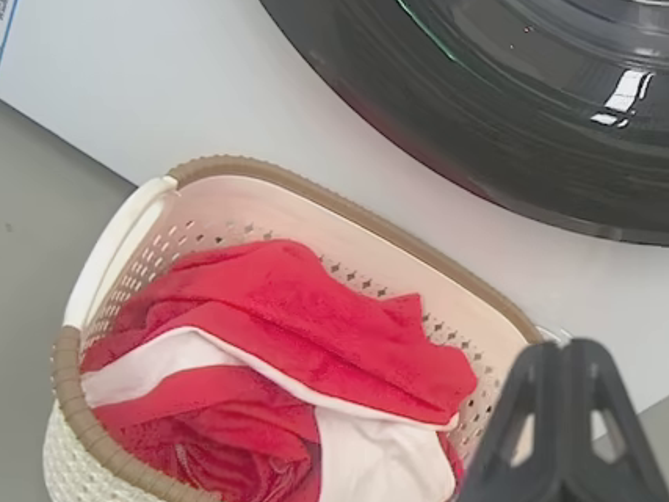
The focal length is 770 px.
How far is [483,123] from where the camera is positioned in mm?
421

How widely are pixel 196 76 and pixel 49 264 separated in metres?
0.163

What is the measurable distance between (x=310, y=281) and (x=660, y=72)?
0.249 metres

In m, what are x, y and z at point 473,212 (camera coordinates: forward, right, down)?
(0.516, 0.093, -0.026)

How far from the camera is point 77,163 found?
0.634 meters

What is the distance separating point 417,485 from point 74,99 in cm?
35.0

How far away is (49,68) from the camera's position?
0.574 metres

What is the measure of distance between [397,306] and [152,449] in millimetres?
168

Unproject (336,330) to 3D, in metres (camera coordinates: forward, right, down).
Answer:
(0.490, 0.002, 0.048)

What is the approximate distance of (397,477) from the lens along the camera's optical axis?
0.512m

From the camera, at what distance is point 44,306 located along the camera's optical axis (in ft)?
1.837

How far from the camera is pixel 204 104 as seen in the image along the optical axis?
1.780 ft

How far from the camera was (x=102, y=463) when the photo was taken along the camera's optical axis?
0.372 meters

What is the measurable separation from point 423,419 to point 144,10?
30.8 centimetres

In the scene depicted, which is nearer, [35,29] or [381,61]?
[381,61]

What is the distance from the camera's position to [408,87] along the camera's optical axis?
426 millimetres

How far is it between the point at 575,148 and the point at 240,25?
0.713 ft

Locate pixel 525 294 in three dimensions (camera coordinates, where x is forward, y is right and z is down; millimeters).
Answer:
(548, 137, 32)

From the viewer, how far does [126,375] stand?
1.457 ft
